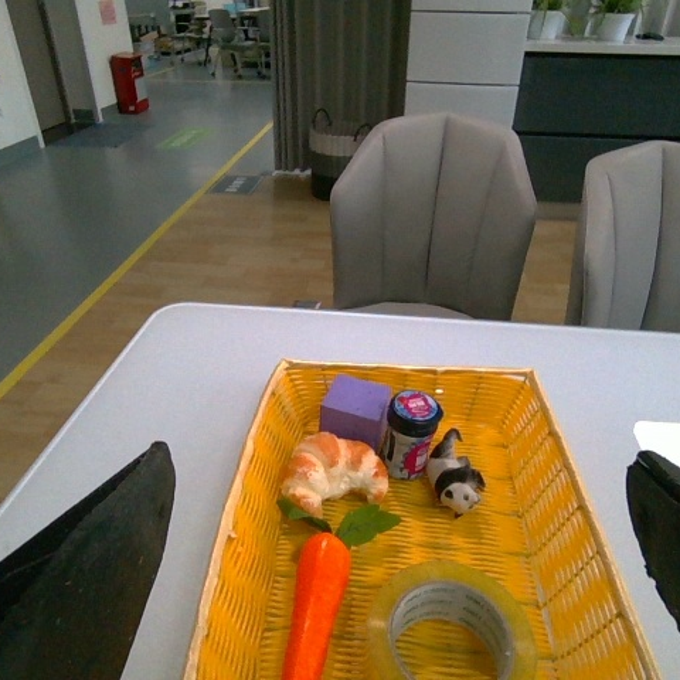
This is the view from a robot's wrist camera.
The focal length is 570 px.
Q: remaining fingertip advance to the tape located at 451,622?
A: About 183 millimeters along the axis.
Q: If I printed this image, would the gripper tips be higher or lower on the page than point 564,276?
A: The gripper tips are lower in the image.
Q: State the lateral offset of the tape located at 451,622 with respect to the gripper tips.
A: It's 72 millimeters to the right.
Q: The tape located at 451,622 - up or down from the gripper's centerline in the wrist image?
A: Camera frame says down.
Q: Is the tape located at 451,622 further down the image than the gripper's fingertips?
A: Yes.
